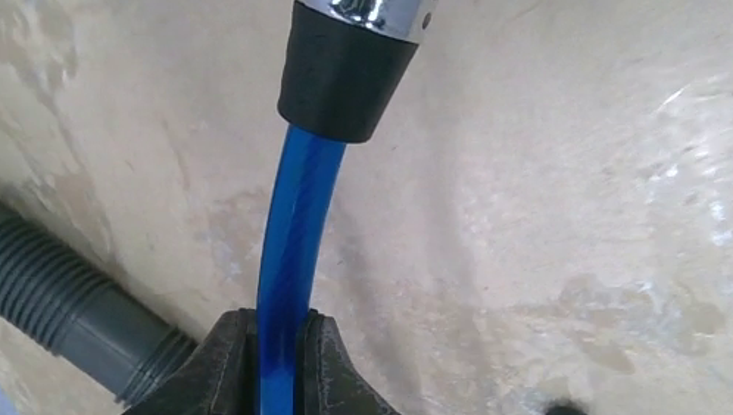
How much depth separates the spot at pixel (724, 189) from the spot at pixel (427, 321)?
0.055 m

What is the distance between the camera and the spot at pixel (582, 284)?
0.256 m

If I'm looking through this camera, how far away is the spot at pixel (529, 212)?
0.251 m

Based on this photo, what's the distance between the spot at pixel (529, 212) and the spot at pixel (592, 214)?
0.023 m

How far from the spot at pixel (406, 231) is the spot at pixel (427, 321)?
0.044 m

Would you say the spot at pixel (592, 214) sits under 0.2 m away from the camera? Write 1 for yes and 0 for no.
0

How far away from the viewer does the spot at pixel (193, 130) sit?
0.277 m

What distance is there between the spot at pixel (724, 189) and the spot at pixel (582, 284)?
0.060 m

